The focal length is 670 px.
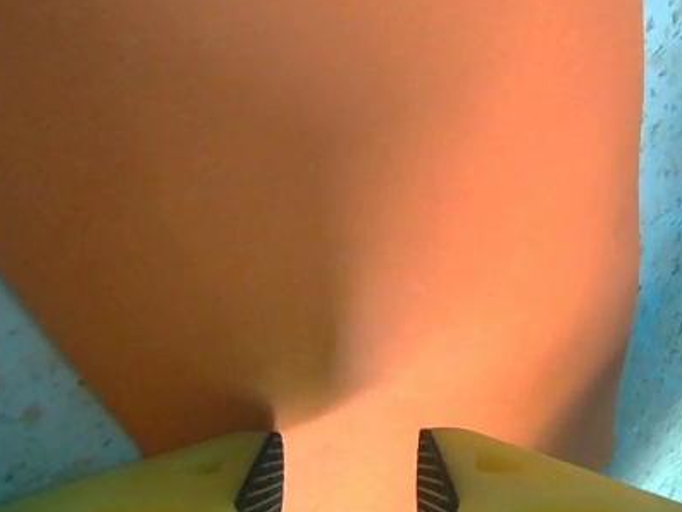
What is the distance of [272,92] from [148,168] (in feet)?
0.052

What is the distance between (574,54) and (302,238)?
0.182 ft

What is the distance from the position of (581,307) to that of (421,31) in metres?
0.082

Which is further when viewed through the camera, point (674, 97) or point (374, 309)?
point (674, 97)

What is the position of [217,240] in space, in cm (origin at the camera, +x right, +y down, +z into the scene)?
(-1.4, -0.2, 7.5)

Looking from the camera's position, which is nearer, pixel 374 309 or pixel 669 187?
pixel 374 309

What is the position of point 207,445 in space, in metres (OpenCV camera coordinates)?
(-0.016, 0.023, 0.082)

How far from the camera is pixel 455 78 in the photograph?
8.9cm

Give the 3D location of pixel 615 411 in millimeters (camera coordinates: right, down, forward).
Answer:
(73, 41, 181)

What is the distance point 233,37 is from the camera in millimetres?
66

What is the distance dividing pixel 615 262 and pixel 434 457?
0.082 meters

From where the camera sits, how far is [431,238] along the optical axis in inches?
3.92

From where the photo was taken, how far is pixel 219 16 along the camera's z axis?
64 millimetres

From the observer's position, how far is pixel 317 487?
106mm

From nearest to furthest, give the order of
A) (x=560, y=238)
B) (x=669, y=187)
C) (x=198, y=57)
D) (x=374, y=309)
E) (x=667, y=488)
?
(x=198, y=57), (x=374, y=309), (x=560, y=238), (x=669, y=187), (x=667, y=488)

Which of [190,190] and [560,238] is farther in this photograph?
[560,238]

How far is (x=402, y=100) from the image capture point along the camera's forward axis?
3.33 inches

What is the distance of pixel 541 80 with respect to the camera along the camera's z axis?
0.334 ft

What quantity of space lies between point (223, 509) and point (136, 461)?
0.017 meters

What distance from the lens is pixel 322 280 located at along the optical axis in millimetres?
88

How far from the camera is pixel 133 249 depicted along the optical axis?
0.068 metres

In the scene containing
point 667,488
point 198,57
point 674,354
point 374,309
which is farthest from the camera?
point 667,488

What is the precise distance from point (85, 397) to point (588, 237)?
0.098 m
